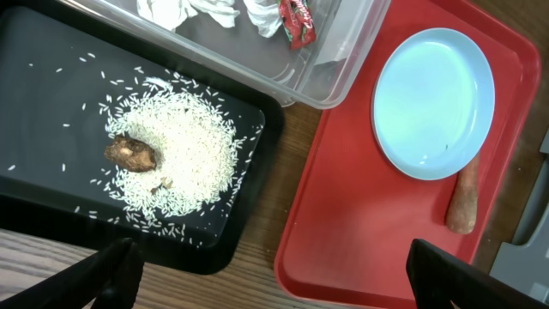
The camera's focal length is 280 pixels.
If this photo were printed on thin paper and viewed from the printed side, on which side would the light blue bowl @ (435, 93) be: right or left?
a. left
b. right
=> b
If a spotlight crossed the photo starting at the right edge, would it light the black tray @ (45, 94) after or before lighting the centre?
a. after
b. before
=> a
